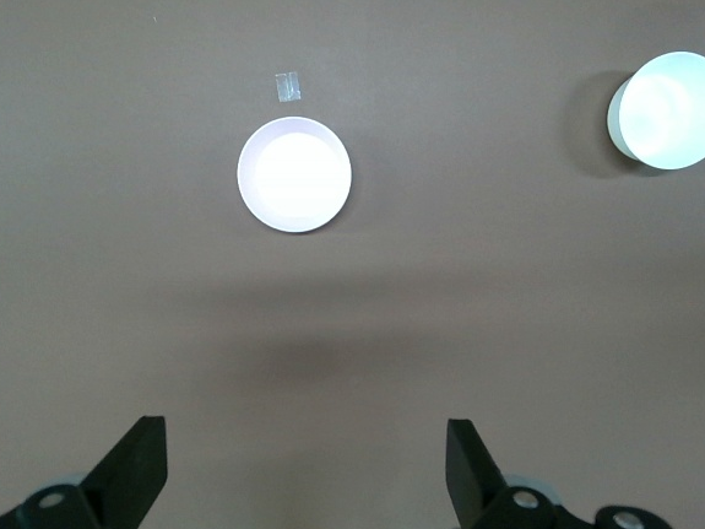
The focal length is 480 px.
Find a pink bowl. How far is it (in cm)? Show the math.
Pixel: (294, 176)
Edge pixels: (237, 174), (352, 174)
Span in the image = 352 − 237 = 115 px
Real span ≈ 12.5 cm
Depth = focal length × real span ÷ span in the image = 480 × 12.5 ÷ 115 = 52.2 cm
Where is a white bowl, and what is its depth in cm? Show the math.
Pixel: (668, 111)
Edge pixels: (666, 54), (666, 169)
Span in the image = 169 − 54 = 115 px
Real span ≈ 11.9 cm
Depth = focal length × real span ÷ span in the image = 480 × 11.9 ÷ 115 = 49.7 cm
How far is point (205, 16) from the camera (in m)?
0.51
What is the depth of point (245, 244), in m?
0.55
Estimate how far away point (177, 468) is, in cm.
59.1
